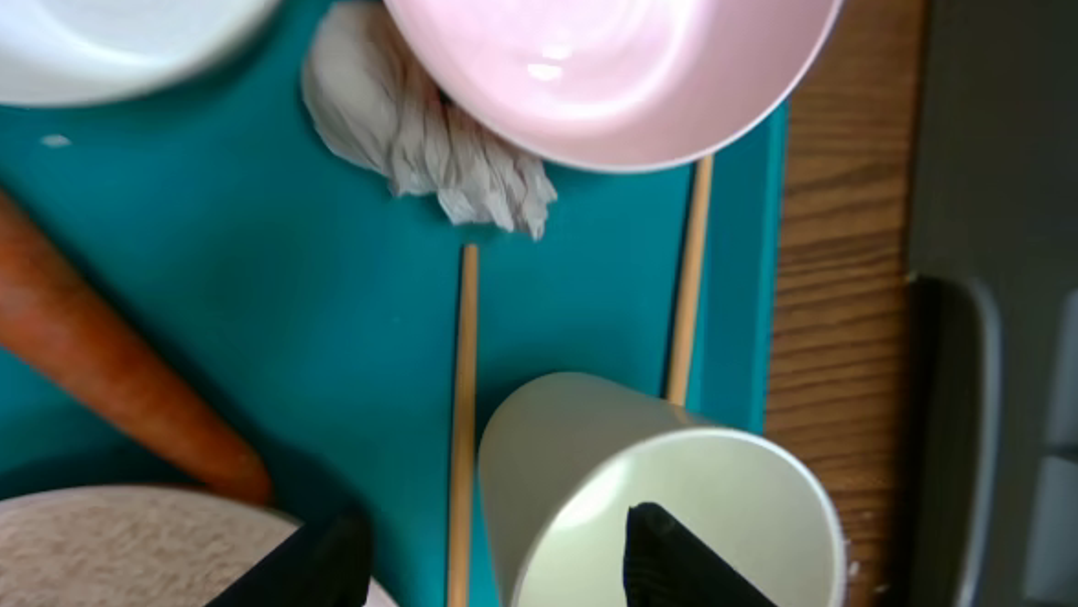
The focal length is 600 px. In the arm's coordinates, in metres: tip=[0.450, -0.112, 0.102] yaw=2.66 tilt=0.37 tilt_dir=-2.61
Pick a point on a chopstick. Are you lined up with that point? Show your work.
Chopstick: pixel (468, 297)
Where the gripper would land: (434, 377)
Gap right in the image ~ 0.010 m
Gap up in the image ~ 0.026 m
Image right, in the arm's axes = (cos(yaw), sin(yaw)) = (cos(2.66), sin(2.66)) = (-0.886, 0.463)
Image up, in the arm's axes = (-sin(yaw), cos(yaw)) = (-0.463, -0.886)
Move = gap right * image right + gap up * image up = 0.010 * (-0.886, 0.463) + 0.026 * (-0.463, -0.886) = (-0.021, -0.018) m
Target = tip + move = (0.450, -0.112) + (-0.021, -0.018) = (0.429, -0.130) m
Length of the move = sqrt((-0.021)**2 + (-0.018)**2) = 0.028 m
Lined up (within 0.02 m)? 0.028 >= 0.02, so no
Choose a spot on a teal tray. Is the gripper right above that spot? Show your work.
Teal tray: pixel (281, 274)
Where the gripper would land: (434, 377)
Gap right in the image ~ -0.045 m
Gap up in the image ~ 0.033 m
Image right, in the arm's axes = (cos(yaw), sin(yaw)) = (cos(2.66), sin(2.66)) = (-0.886, 0.463)
Image up, in the arm's axes = (-sin(yaw), cos(yaw)) = (-0.463, -0.886)
Move = gap right * image right + gap up * image up = -0.045 * (-0.886, 0.463) + 0.033 * (-0.463, -0.886) = (0.025, -0.050) m
Target = tip + move = (0.450, -0.112) + (0.025, -0.050) = (0.475, -0.162) m
Length of the move = sqrt(0.025**2 + (-0.050)**2) = 0.056 m
Lined up (within 0.02 m)? 0.056 >= 0.02, so no
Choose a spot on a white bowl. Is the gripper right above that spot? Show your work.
White bowl: pixel (19, 44)
Where the gripper would land: (434, 377)
Gap right in the image ~ -0.107 m
Gap up in the image ~ 0.093 m
Image right, in the arm's axes = (cos(yaw), sin(yaw)) = (cos(2.66), sin(2.66)) = (-0.886, 0.463)
Image up, in the arm's axes = (-sin(yaw), cos(yaw)) = (-0.463, -0.886)
Move = gap right * image right + gap up * image up = -0.107 * (-0.886, 0.463) + 0.093 * (-0.463, -0.886) = (0.052, -0.132) m
Target = tip + move = (0.450, -0.112) + (0.052, -0.132) = (0.502, -0.244) m
Length of the move = sqrt(0.052**2 + (-0.132)**2) = 0.142 m
Lined up (within 0.02 m)? 0.142 >= 0.02, so no
